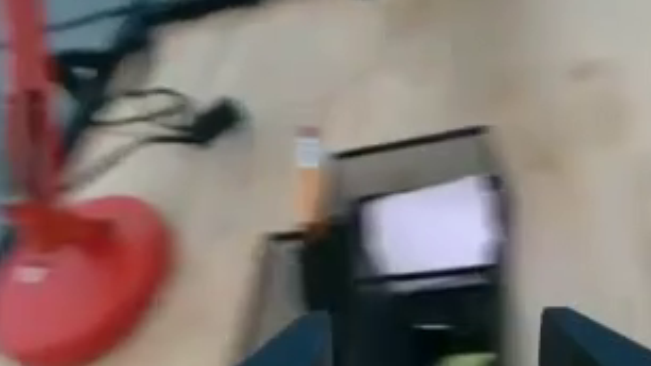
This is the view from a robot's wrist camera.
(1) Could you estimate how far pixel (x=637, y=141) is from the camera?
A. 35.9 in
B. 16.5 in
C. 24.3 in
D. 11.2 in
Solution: B
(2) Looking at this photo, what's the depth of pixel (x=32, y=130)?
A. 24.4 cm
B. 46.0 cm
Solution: B
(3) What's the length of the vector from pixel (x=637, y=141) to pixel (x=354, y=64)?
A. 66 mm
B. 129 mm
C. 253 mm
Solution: C
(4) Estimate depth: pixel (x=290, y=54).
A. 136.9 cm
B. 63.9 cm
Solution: B
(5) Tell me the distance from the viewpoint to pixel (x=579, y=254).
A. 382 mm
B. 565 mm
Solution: A
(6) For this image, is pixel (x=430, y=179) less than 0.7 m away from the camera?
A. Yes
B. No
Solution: A
